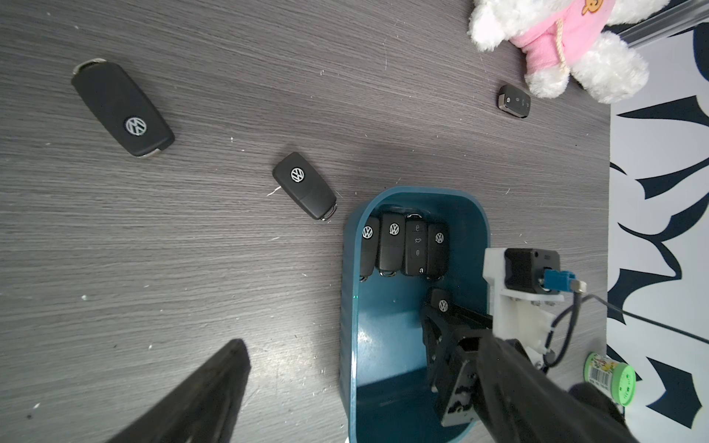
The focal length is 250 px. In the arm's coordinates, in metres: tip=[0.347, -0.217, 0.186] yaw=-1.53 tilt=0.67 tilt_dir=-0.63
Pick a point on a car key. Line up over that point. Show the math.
Car key: at (109, 91)
Spot straight below the gripper: (285, 274)
Gap right in the picture ≈ -0.129 m
Gap up in the picture ≈ 0.139 m
Picture right, in the arm's axes = (cos(yaw), sin(yaw)) = (cos(-1.53), sin(-1.53)) = (0.041, -0.999)
Picture up, in the arm's axes = (-sin(yaw), cos(yaw)) = (0.999, 0.041)
Move = gap right * picture right + gap up * picture up = -0.129 * (0.041, -0.999) + 0.139 * (0.999, 0.041) = (0.134, 0.135) m
Target = tip + move = (0.347, -0.217) + (0.134, 0.135) = (0.481, -0.082) m
Length of the move = sqrt(0.134^2 + 0.135^2) = 0.190 m
Lined up to begin with (within 0.02 m)? 0.190 >= 0.02, so no
